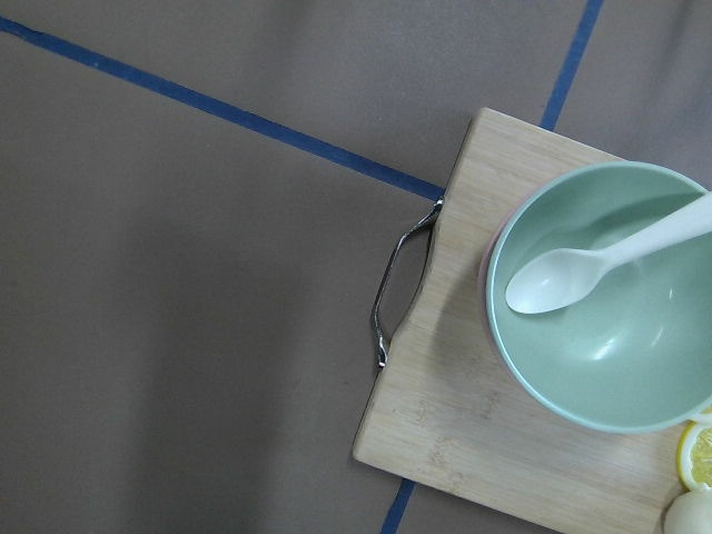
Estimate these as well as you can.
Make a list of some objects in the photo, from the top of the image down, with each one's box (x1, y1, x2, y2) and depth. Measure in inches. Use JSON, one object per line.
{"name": "wooden cutting board", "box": [354, 109, 683, 534], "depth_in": 12.9}
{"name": "light green bowl", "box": [485, 162, 712, 433], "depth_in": 11.7}
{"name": "white plastic spoon", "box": [505, 192, 712, 314], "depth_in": 11.6}

